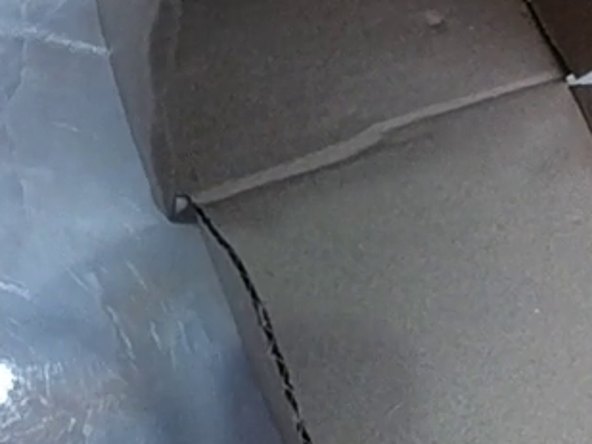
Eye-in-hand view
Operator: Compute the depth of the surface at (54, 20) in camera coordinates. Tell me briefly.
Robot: Estimated at 13.9 cm.
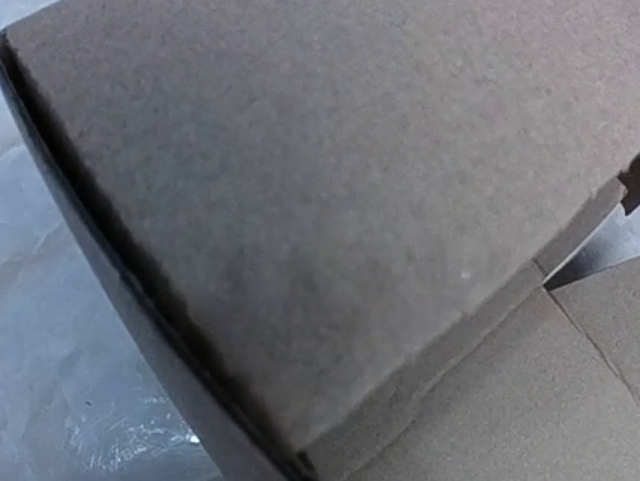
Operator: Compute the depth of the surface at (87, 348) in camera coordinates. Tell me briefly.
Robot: Estimated at 13.6 cm.
